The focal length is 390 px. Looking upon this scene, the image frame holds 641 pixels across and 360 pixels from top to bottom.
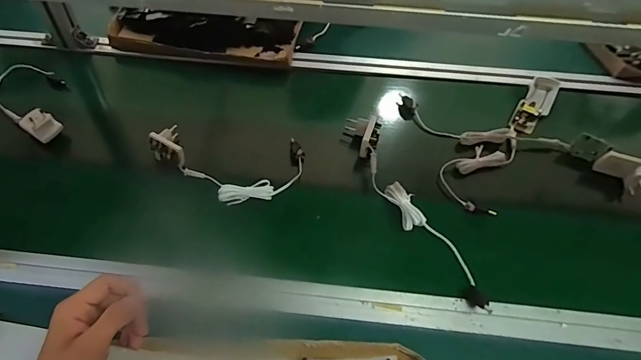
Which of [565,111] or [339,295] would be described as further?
[565,111]

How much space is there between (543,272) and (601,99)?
0.723 meters

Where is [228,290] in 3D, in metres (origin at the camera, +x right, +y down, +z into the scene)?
(-0.119, 0.141, 0.480)

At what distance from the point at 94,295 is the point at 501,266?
0.617 metres

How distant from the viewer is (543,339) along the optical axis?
47.5cm

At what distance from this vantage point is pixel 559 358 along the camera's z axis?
18.33 inches

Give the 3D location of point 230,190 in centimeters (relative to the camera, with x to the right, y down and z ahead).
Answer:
(-12.8, 1.5, 53.0)

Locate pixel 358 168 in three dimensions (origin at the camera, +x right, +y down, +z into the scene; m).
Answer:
(0.056, -0.017, 0.636)

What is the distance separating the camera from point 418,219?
0.542m

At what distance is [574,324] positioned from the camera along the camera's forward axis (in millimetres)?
500

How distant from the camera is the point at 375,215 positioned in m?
0.808

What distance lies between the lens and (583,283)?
1.979 ft

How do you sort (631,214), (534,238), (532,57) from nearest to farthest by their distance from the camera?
(631,214), (534,238), (532,57)

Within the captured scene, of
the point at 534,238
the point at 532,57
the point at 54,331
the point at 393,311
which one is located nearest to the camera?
the point at 54,331

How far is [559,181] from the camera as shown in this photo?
0.690 metres

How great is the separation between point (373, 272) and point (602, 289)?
1.141 feet

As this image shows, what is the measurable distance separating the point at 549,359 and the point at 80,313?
496 mm

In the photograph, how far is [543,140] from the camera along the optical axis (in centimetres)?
66.3

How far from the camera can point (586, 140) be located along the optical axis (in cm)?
66.1

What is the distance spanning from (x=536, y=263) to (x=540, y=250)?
2.2 centimetres

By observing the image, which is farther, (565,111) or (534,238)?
(565,111)

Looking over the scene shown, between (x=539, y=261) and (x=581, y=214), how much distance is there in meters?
0.091

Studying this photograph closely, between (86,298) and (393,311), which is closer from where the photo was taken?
(86,298)
